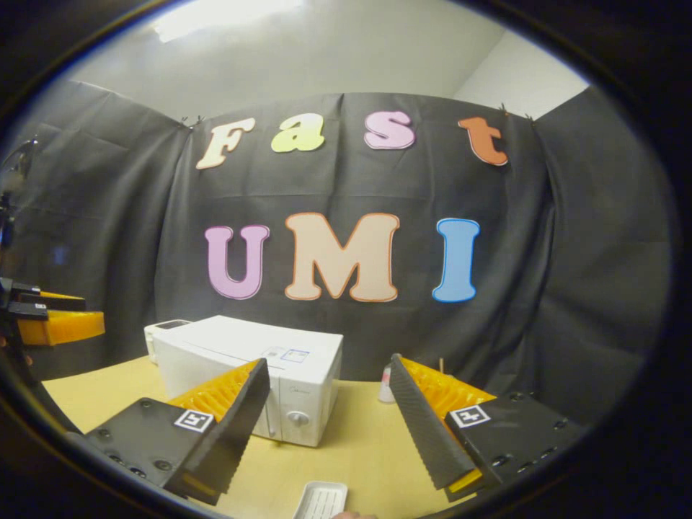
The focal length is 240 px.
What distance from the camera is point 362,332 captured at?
28.06 inches

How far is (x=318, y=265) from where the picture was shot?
2.395ft

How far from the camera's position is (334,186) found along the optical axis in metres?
0.737

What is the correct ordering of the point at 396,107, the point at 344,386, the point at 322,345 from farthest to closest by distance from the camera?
the point at 396,107, the point at 344,386, the point at 322,345

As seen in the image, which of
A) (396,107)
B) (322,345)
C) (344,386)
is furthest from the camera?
(396,107)

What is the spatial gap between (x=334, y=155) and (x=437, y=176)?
0.369 meters

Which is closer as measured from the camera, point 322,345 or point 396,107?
point 322,345

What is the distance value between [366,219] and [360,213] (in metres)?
0.032

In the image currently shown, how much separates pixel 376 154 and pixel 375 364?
82.1cm

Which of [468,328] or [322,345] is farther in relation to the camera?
[468,328]

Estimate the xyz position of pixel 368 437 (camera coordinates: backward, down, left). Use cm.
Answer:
(-39.8, 48.9, -6.7)

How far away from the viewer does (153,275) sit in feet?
2.494

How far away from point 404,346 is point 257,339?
0.470m

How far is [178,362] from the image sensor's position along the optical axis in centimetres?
36.8

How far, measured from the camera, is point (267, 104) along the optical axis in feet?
2.713

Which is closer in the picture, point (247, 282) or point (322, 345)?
point (322, 345)

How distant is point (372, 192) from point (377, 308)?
1.379ft

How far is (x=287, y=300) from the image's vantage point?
741 millimetres

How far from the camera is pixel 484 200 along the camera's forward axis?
0.674m

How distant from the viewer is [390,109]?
0.747 m

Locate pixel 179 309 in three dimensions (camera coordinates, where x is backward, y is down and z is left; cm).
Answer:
(-77.2, 24.0, 70.5)

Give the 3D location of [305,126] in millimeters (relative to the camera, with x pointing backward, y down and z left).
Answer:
(-782, -614, 150)

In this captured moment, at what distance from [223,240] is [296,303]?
0.393 metres
